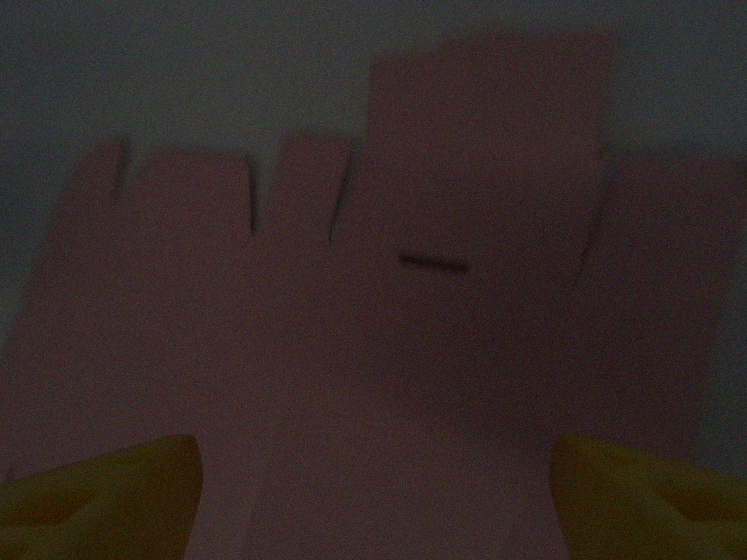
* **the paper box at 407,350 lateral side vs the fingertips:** right
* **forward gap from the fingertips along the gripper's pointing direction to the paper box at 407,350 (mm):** 75
